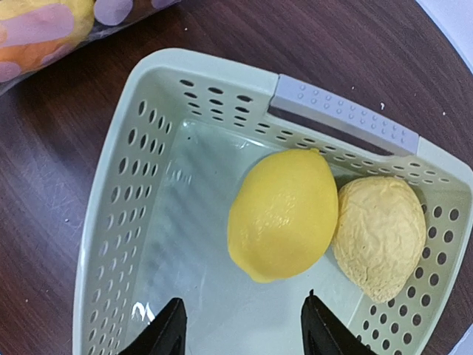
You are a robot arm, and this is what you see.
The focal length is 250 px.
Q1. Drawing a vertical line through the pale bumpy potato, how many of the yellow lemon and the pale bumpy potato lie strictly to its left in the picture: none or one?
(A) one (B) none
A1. A

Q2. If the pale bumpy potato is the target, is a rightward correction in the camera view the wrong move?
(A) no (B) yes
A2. A

